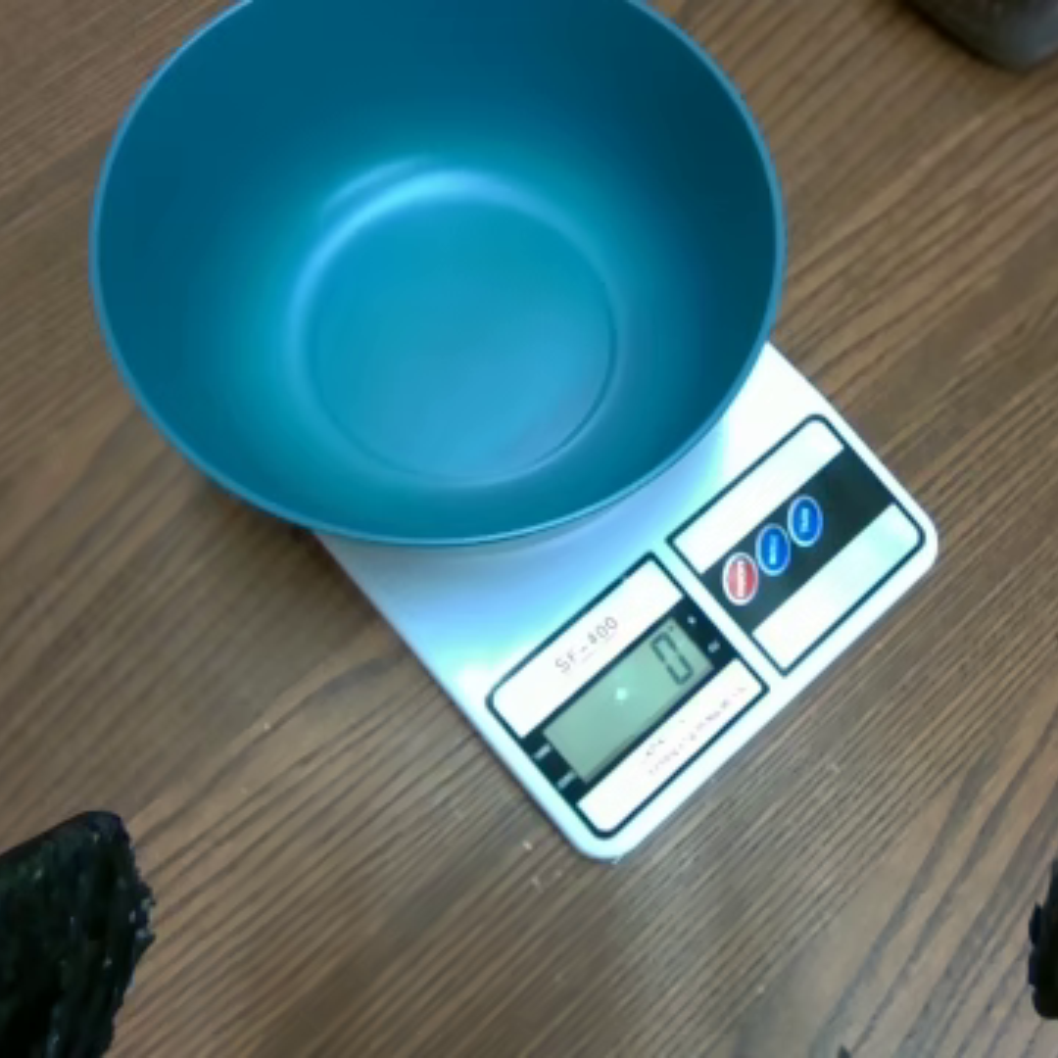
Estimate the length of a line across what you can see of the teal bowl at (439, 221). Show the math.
Physical size ~ 16.6 cm
Opposite edges: (92, 273), (780, 273)
Size in the image = 780 - 92 = 688 px
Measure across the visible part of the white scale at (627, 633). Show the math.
Physical size ~ 15.1 cm
Opposite edges: (461, 707), (827, 403)
Size in the image = sqrt((827 - 461)**2 + (707 - 403)**2) = 476 px
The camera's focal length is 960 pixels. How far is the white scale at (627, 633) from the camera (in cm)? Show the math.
Depth = focal length * physical size / size in the image = 960 * 15.1 / 476 = 30.5 cm
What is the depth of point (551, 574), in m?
0.29
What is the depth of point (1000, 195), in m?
0.37
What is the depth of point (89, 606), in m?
0.30
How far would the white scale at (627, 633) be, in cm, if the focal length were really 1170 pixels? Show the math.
Depth = focal length * physical size / size in the image = 1170 * 15.1 / 476 = 37.1 cm
